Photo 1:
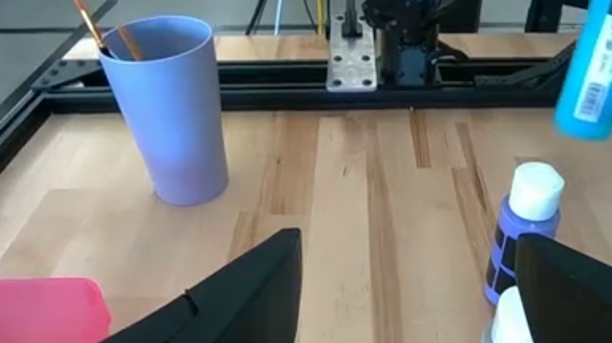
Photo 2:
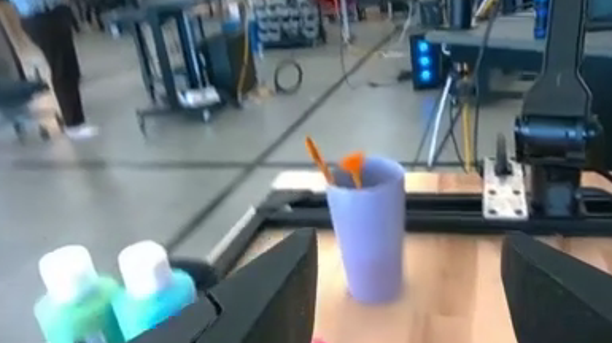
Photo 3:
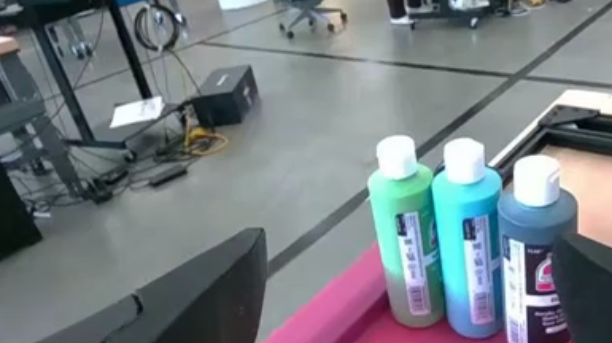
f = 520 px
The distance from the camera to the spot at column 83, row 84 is 4.394 m.
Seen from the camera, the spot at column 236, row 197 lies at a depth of 2.468 m.
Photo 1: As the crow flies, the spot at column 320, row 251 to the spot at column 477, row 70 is 0.293 m.
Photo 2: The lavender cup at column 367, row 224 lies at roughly 0.470 m from the camera.
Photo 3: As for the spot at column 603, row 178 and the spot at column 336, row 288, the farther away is the spot at column 603, row 178.
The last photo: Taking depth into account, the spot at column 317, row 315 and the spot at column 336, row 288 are 0.032 m apart.
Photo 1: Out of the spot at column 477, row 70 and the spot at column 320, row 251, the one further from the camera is the spot at column 477, row 70.
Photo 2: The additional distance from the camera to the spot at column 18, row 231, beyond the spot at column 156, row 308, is 2.525 m.
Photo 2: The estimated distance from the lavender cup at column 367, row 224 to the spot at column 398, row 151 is 2.738 m.
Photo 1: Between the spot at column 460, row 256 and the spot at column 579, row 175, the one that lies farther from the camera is the spot at column 579, row 175.
